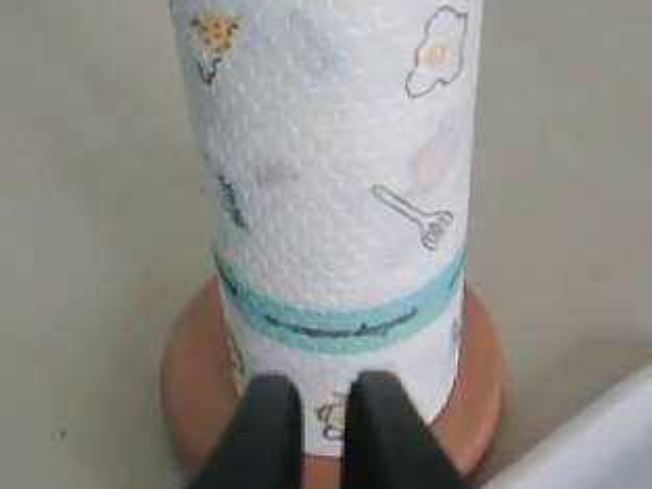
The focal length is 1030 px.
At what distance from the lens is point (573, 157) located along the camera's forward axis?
47.1cm

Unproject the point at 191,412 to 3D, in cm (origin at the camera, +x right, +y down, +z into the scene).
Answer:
(-4.8, 6.0, 37.5)

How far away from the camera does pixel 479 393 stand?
375 mm

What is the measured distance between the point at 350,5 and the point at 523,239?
23.6cm

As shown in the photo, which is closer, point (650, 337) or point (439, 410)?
point (439, 410)

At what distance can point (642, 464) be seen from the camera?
36.7 cm

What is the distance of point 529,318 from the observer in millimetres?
414

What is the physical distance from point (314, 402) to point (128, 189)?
0.616ft

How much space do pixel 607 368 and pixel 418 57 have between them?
0.198 metres

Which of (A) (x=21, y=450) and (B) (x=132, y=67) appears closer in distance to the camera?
(A) (x=21, y=450)

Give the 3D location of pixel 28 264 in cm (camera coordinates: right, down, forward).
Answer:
(-13.0, 0.8, 45.5)

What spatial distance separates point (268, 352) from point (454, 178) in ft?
0.280

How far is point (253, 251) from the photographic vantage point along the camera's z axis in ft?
0.959

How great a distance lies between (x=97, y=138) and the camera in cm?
50.6

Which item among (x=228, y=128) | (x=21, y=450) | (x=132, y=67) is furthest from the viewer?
(x=132, y=67)

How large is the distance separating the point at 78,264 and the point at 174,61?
0.142 meters

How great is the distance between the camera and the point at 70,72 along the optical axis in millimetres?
544

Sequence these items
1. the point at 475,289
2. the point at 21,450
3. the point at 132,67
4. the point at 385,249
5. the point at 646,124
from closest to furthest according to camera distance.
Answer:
1. the point at 385,249
2. the point at 21,450
3. the point at 475,289
4. the point at 646,124
5. the point at 132,67

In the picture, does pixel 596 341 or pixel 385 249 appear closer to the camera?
pixel 385 249

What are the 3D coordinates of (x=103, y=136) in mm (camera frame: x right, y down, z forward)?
(-110, -53, 507)

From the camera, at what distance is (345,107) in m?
0.245

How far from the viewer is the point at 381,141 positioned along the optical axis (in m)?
0.255

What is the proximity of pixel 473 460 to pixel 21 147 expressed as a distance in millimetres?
275
